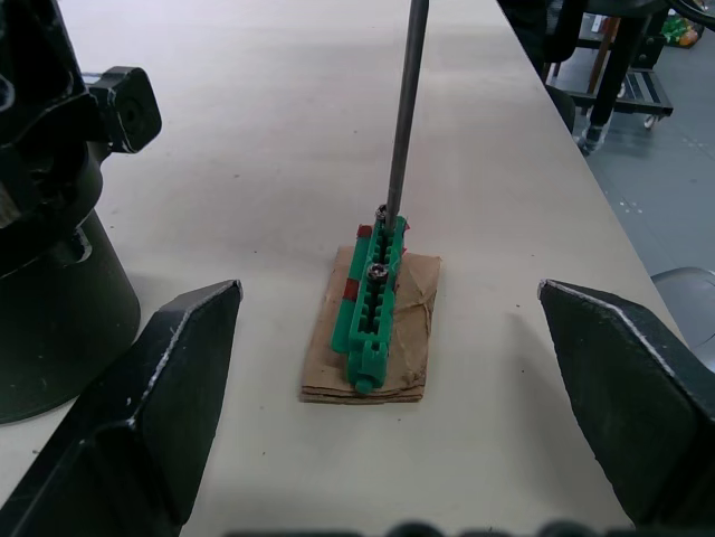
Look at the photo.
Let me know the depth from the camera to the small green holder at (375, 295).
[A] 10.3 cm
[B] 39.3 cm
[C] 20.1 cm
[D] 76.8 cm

[A]

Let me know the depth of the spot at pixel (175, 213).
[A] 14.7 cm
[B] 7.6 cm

[A]

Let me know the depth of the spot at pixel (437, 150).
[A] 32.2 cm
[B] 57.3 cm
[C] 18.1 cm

[C]

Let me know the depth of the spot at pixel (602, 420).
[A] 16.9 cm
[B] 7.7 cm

[B]

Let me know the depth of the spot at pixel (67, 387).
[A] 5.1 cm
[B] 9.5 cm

[B]

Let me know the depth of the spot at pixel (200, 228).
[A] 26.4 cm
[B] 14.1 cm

[B]

